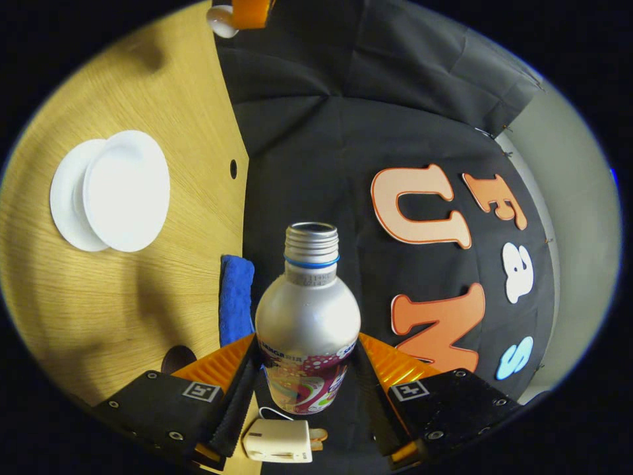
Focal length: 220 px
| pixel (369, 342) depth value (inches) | 5 |
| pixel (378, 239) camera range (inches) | 20 |
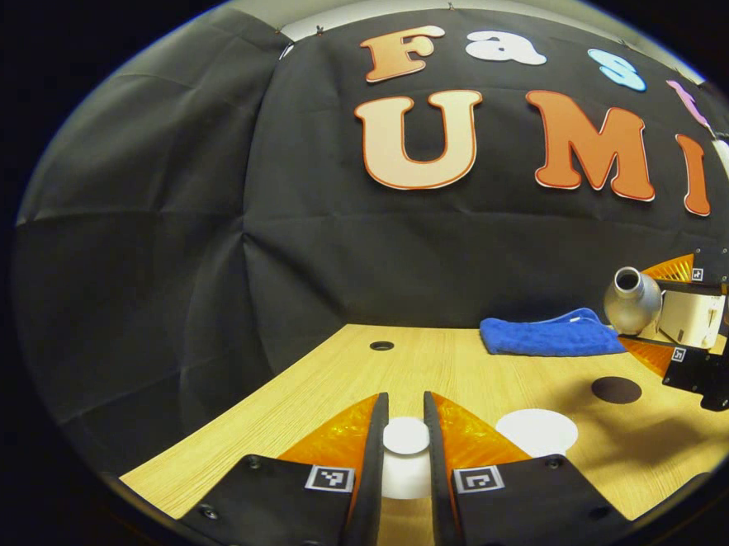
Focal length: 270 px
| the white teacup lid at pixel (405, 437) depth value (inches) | 4 |
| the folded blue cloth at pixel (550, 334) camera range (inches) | 18 |
